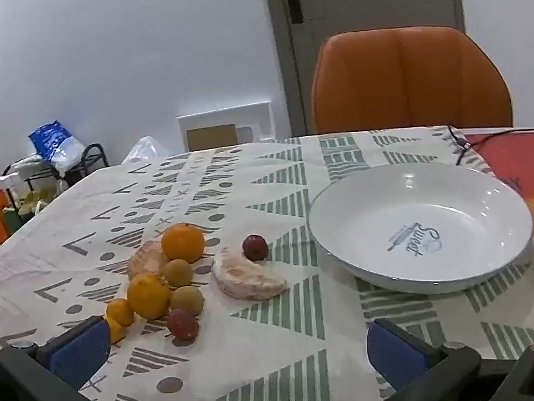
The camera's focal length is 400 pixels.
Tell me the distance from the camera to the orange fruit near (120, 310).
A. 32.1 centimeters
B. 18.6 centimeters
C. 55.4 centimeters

A.

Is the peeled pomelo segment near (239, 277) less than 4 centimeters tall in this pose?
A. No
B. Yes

B.

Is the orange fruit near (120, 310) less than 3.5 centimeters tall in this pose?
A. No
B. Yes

B.

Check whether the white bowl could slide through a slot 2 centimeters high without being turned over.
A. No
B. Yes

A.

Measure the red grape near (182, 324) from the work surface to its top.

1.9 centimeters

